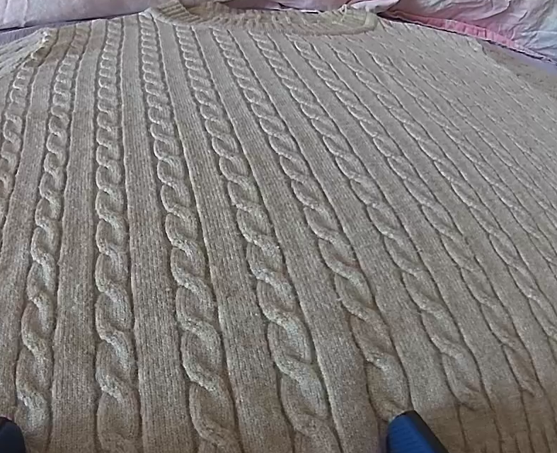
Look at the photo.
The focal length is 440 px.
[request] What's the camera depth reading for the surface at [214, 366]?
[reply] 12.7 centimeters.
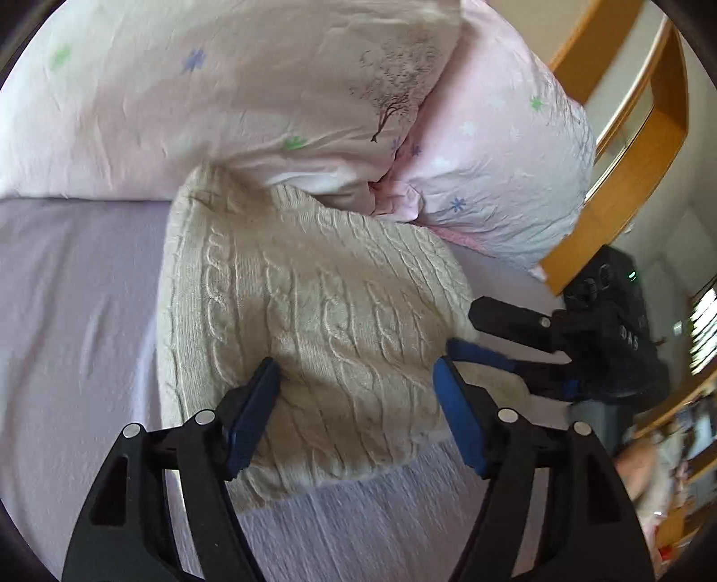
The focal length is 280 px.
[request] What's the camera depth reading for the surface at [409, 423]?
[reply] 13.5 centimeters.
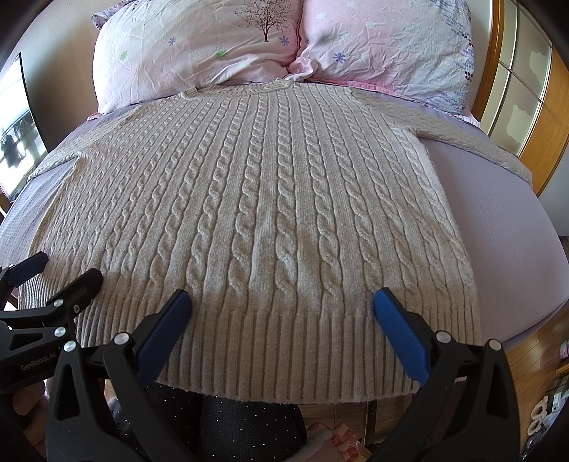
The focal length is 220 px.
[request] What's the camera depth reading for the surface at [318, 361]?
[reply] 8.6 centimeters.
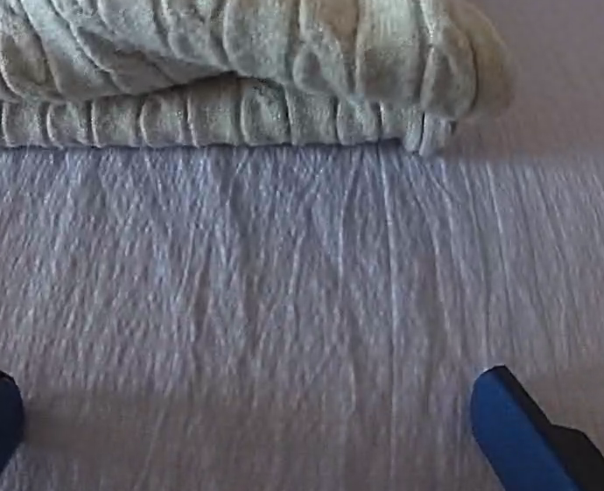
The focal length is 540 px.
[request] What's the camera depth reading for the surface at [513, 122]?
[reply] 15.6 centimeters.
